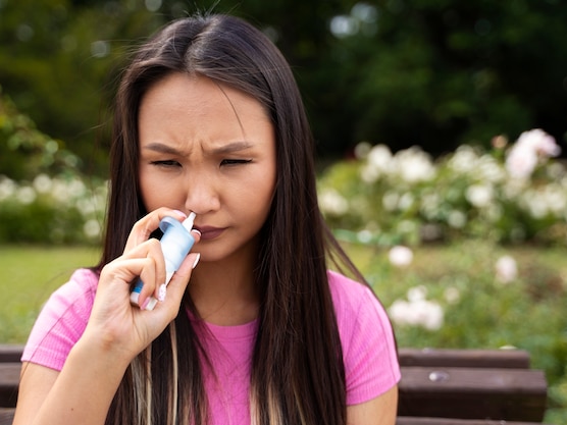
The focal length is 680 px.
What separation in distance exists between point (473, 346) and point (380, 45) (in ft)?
60.0

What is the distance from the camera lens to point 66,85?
1328 centimetres

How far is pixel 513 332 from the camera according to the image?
3062mm

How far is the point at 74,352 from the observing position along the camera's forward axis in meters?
1.18

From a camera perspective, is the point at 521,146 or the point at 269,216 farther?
the point at 521,146

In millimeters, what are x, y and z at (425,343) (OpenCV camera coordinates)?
(625, 577, 2962)

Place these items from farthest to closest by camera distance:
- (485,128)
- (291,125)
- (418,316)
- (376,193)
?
1. (485,128)
2. (376,193)
3. (418,316)
4. (291,125)

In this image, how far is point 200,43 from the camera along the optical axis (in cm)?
136

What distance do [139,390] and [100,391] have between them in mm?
239

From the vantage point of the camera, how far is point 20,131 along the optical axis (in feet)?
10.9

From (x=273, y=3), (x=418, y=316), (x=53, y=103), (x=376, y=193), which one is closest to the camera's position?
(x=418, y=316)

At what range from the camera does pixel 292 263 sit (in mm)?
1478

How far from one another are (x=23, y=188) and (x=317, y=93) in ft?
50.6

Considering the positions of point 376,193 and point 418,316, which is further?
point 376,193

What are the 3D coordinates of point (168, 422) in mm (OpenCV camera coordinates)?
(-241, 441, 1418)

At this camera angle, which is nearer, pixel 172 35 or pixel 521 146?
pixel 172 35

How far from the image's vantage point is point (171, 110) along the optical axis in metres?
1.31

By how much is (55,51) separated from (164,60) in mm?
13702

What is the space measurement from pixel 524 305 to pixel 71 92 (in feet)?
38.1

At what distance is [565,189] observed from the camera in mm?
7607

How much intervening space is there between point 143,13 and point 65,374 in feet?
45.0

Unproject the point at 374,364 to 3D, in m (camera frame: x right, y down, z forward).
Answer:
(0.20, 0.34, 1.49)

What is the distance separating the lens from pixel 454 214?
5.31m
